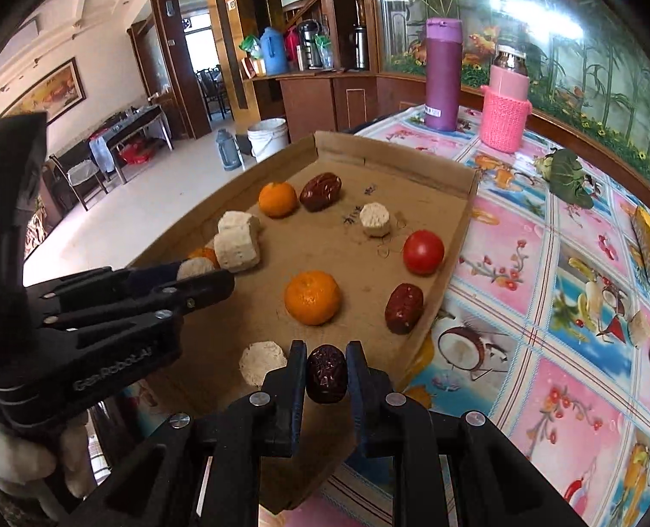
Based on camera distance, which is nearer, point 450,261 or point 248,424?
point 248,424

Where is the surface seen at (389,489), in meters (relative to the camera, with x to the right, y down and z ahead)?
(0.033, 0.114, 0.094)

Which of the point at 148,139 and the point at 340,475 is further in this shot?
the point at 148,139

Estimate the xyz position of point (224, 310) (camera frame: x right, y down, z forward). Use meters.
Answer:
(-0.073, 0.033, 0.177)

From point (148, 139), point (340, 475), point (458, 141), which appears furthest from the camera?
point (148, 139)

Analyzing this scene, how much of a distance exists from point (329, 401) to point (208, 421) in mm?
54

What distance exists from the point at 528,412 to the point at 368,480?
10.7cm

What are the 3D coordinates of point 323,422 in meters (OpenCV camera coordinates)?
(-0.001, 0.085, 0.122)

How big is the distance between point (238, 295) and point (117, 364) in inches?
4.97

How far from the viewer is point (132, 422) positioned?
12.0cm

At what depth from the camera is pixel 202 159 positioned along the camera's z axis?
7.855 feet

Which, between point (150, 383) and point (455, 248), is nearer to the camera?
point (150, 383)

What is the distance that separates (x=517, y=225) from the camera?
216 mm

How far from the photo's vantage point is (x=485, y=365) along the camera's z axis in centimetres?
13.4

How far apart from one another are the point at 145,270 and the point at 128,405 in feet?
0.333

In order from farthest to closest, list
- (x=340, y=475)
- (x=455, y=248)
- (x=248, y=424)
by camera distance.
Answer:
(x=455, y=248) > (x=340, y=475) > (x=248, y=424)

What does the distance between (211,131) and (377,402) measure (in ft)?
12.998

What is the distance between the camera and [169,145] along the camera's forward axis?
9.516ft

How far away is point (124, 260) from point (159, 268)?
6.035ft

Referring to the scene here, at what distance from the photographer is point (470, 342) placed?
5.76 inches

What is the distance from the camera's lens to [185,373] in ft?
0.481

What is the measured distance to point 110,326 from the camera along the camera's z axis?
0.222 feet

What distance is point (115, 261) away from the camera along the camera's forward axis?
147.3cm
